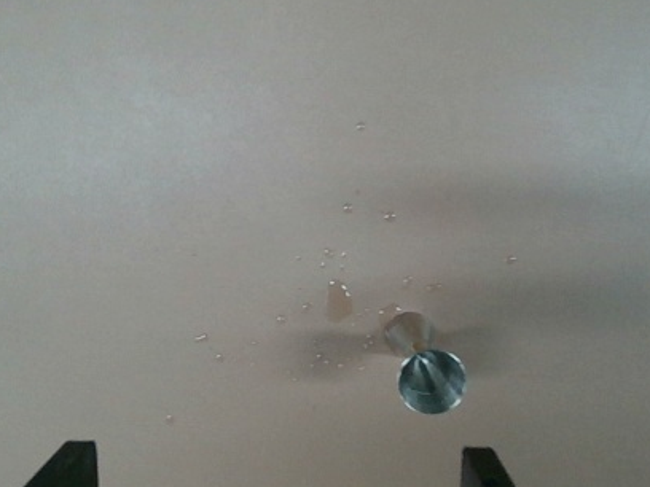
**How do the grey-rimmed cup at (427, 379) and pixel (462, 339) compare, which is closer to the camera?
(a) the grey-rimmed cup at (427, 379)
(b) pixel (462, 339)**
a

**Is pixel (82, 368) at less than 30 cm from the camera?
(a) Yes
(b) No**
b

**how far away is pixel (429, 314) from the camera in this shot
(a) 94 cm
(b) 55 cm**
b

**Report the depth value at pixel (19, 301).
(a) 54 cm
(b) 26 cm
(c) 79 cm
(d) 38 cm**
a

**Tell me the distance between the grey-rimmed cup at (427, 379) and pixel (188, 260).
(a) 5 cm
(b) 11 cm
(c) 23 cm
(d) 49 cm**
c

**40 cm: is pixel (536, 377) farther than that from the camera?
(a) Yes
(b) No**
a

